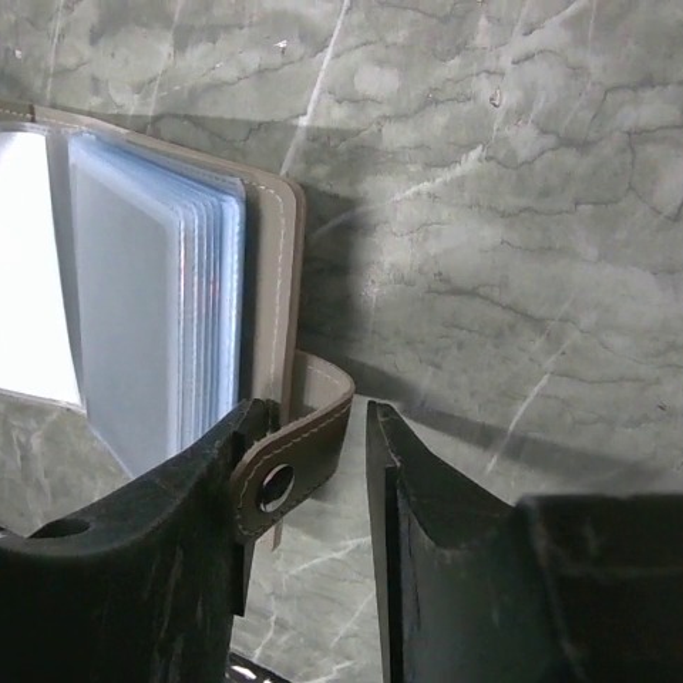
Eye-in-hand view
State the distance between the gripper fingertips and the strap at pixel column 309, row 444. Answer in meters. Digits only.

0.018

